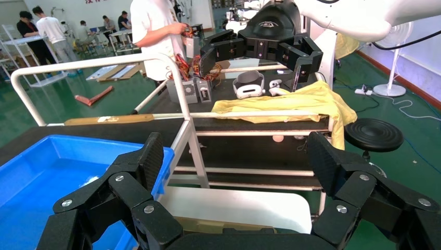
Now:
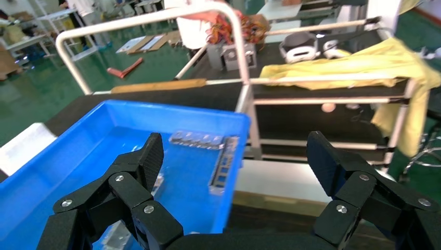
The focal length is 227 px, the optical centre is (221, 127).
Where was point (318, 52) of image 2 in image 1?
[264, 90]
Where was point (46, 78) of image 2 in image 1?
[5, 103]
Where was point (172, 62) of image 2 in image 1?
[143, 91]
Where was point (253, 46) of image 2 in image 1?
[207, 82]
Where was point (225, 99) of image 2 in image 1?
[166, 134]
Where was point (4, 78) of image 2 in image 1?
out of view
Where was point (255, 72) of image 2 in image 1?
[208, 106]
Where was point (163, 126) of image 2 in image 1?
[103, 158]
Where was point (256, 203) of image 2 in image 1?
[188, 227]
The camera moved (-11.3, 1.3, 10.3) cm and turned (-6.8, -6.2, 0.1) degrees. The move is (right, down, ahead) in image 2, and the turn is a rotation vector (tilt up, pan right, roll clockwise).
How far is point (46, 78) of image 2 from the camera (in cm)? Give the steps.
In image 1: (5, 103)
Lens distortion: small
With the camera's turn undone = (5, 103) rotated by (6.8, 6.2, -0.1) degrees = (44, 79)
Parallax in x = 44 - 46 = -2 px, too small to triangulate
Estimated depth ~ 410.7 cm
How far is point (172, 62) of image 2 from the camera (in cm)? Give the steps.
In image 1: (143, 91)
Lens distortion: small
With the camera's turn undone = (143, 91) rotated by (6.8, 6.2, -0.1) degrees = (168, 64)
Parallax in x = 168 - 172 = -4 px, too small to triangulate
Estimated depth ~ 402.7 cm
